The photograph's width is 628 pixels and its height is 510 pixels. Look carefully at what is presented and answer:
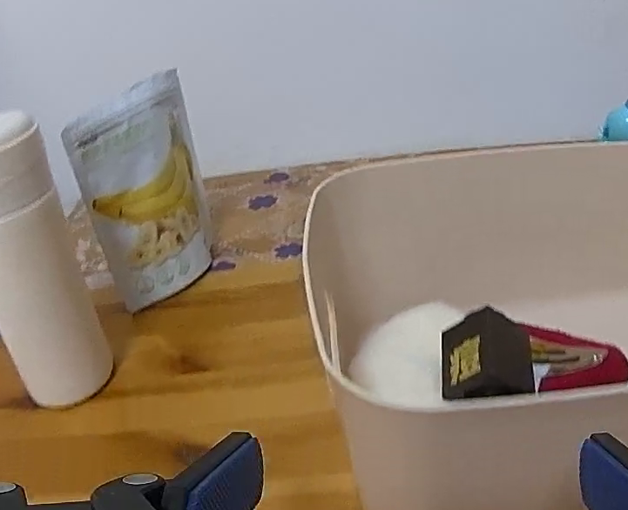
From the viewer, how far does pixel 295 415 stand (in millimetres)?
370

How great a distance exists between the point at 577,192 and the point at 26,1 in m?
0.564

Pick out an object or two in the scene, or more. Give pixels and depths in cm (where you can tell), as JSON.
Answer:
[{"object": "wooden table", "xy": [181, 379], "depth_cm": 41.1}, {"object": "white bottle", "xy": [18, 260], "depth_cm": 34.6}, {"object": "beige bin", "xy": [625, 433]}]

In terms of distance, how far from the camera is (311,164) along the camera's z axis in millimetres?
696

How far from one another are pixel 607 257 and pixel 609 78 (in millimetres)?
358

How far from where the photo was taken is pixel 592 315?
0.399 meters

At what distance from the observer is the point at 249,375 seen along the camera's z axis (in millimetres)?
408

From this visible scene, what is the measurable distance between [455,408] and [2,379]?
1.213 feet

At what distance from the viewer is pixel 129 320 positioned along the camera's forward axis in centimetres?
48.1

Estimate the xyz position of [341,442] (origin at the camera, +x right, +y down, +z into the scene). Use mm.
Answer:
(14, 103, 347)

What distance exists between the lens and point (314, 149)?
2.270ft

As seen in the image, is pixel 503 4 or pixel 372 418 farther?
pixel 503 4

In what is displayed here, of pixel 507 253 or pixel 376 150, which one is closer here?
pixel 507 253

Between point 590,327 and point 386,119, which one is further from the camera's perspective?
point 386,119

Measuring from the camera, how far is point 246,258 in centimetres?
53.6

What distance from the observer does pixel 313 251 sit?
30.2 cm

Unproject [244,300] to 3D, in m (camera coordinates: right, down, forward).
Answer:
(-0.052, 0.034, 0.484)

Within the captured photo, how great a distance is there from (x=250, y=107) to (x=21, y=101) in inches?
10.13
